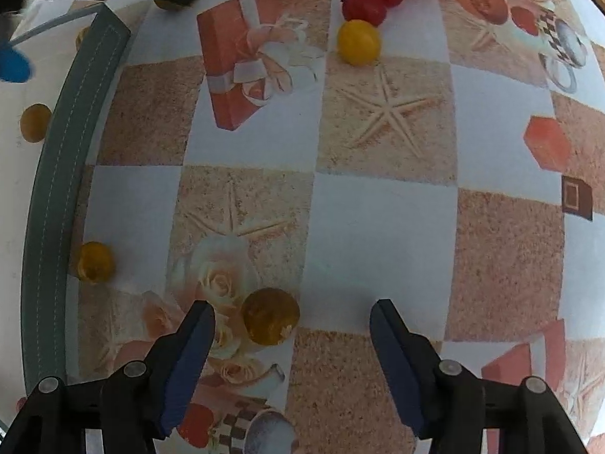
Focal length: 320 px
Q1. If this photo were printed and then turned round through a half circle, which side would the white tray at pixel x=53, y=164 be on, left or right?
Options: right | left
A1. right

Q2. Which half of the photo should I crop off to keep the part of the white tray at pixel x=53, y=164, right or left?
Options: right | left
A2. right

